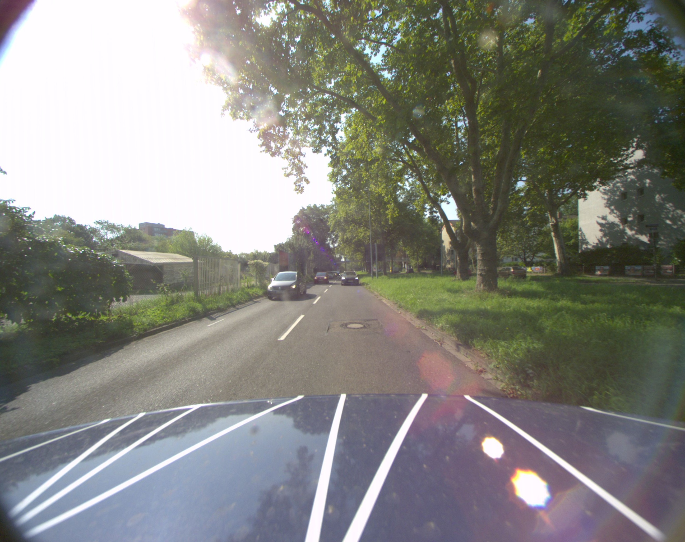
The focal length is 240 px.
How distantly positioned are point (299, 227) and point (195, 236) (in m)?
18.8

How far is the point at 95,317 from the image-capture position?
19.1 ft

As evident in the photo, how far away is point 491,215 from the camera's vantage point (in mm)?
8149

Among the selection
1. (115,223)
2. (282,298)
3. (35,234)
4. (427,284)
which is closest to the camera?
(35,234)

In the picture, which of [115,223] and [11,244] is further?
[115,223]

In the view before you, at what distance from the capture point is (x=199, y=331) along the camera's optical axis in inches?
281

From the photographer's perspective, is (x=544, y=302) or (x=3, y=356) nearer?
(x=3, y=356)

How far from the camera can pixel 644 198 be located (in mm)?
24607

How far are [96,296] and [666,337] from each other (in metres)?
11.7

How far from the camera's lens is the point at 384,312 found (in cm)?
1075

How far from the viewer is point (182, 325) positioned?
747 centimetres

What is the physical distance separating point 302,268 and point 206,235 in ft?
49.3

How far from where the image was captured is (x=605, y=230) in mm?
28581

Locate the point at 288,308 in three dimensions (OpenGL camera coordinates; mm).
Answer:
(-2550, -1584, -11082)

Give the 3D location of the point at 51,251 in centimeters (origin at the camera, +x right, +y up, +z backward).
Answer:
(-596, 45, -490)

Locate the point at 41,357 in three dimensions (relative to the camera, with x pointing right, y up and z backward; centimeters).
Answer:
(-547, -151, -435)

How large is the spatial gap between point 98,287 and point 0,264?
6.56 ft

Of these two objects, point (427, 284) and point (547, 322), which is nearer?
point (547, 322)

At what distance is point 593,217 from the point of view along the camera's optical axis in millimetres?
29999

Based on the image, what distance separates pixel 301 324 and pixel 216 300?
5698 mm

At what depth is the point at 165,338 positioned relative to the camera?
6.46 meters

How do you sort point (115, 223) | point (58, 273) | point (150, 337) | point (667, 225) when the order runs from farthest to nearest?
point (115, 223) → point (667, 225) → point (150, 337) → point (58, 273)

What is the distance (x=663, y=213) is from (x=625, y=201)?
13.9 ft
